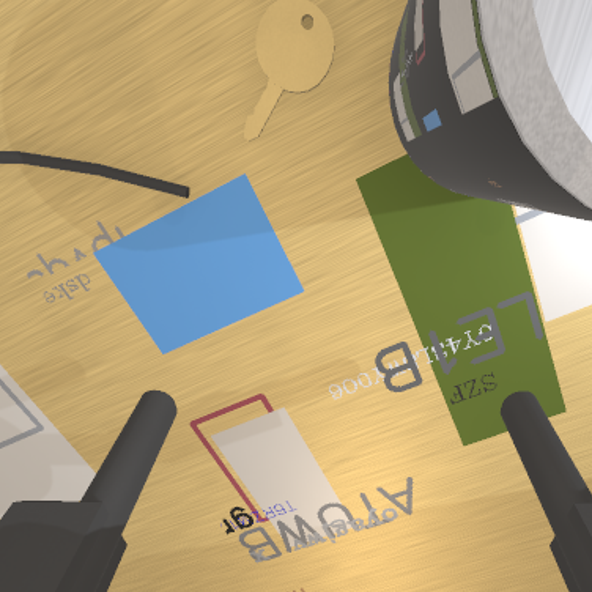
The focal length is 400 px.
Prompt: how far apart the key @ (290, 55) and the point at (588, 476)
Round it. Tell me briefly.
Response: Estimated: 0.23 m.

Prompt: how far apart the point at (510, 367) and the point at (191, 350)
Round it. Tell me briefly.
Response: Estimated: 0.14 m.

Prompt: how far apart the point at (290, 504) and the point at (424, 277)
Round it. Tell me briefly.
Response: Estimated: 0.14 m.

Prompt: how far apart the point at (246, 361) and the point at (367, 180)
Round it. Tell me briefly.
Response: Estimated: 0.09 m.

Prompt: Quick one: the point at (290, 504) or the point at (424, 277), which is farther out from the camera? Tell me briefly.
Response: The point at (290, 504) is further away.

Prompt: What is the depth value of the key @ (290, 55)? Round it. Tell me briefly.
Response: 0.15 m, roughly.

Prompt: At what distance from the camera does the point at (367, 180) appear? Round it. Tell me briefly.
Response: About 0.16 m.

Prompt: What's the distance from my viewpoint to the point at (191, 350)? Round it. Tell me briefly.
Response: The depth is 0.19 m.

